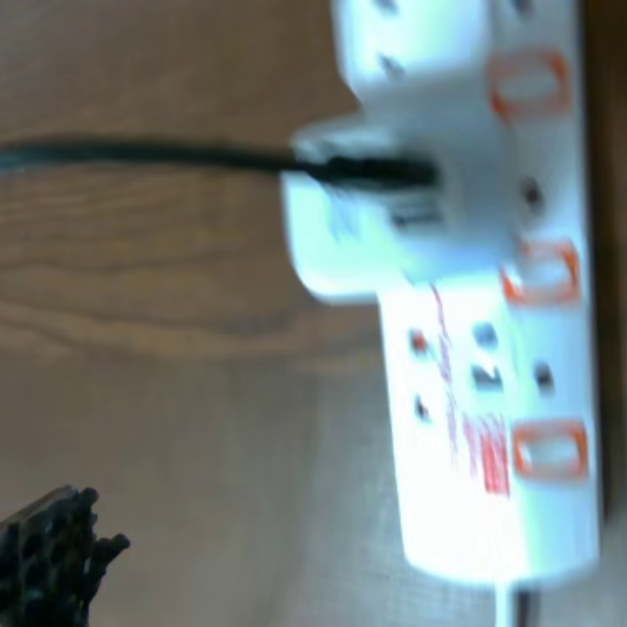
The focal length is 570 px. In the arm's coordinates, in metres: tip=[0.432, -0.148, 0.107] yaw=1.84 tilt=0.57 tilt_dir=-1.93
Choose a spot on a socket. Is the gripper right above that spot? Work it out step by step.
Socket: pixel (486, 377)
Spot straight below the gripper: (494, 394)
Gap right in the image ≈ -0.003 m
Gap up in the image ≈ 0.006 m
Image right, in the arm's axes = (cos(yaw), sin(yaw)) = (cos(1.84), sin(1.84)) = (-0.266, 0.964)
Image up, in the arm's axes = (-sin(yaw), cos(yaw)) = (-0.964, -0.266)
Move = gap right × image right + gap up × image up = -0.003 × (-0.266, 0.964) + 0.006 × (-0.964, -0.266) = (-0.005, -0.004) m
New position = tip + move = (0.432, -0.148) + (-0.005, -0.004) = (0.427, -0.152) m
Distance to move = √((-0.005)² + (-0.004)²) = 0.006 m
Lined up (within 0.02 m)? 0.006 < 0.02, so yes
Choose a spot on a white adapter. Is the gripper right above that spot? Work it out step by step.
White adapter: pixel (359, 229)
Spot straight below the gripper: (494, 394)
Gap right in the image ≈ -0.032 m
Gap up in the image ≈ 0.051 m
Image right, in the arm's axes = (cos(yaw), sin(yaw)) = (cos(1.84), sin(1.84)) = (-0.266, 0.964)
Image up, in the arm's axes = (-sin(yaw), cos(yaw)) = (-0.964, -0.266)
Move = gap right × image right + gap up × image up = -0.032 × (-0.266, 0.964) + 0.051 × (-0.964, -0.266) = (-0.041, -0.044) m
New position = tip + move = (0.432, -0.148) + (-0.041, -0.044) = (0.391, -0.192) m
Distance to move = √((-0.041)² + (-0.044)²) = 0.060 m
Lined up (within 0.02 m)? 0.060 ≥ 0.02, so no
